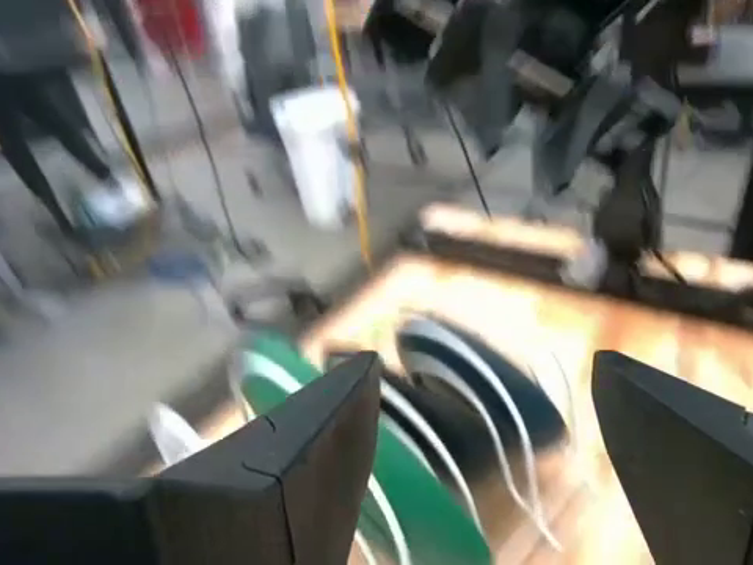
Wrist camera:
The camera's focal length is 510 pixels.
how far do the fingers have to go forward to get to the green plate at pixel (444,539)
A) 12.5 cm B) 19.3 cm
A) 12.5 cm

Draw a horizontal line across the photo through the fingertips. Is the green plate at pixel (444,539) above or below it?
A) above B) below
B) below

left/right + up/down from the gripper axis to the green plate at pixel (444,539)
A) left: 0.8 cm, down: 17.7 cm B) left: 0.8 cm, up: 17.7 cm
A) left: 0.8 cm, down: 17.7 cm

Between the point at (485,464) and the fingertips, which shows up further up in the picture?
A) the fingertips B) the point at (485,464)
A) the fingertips

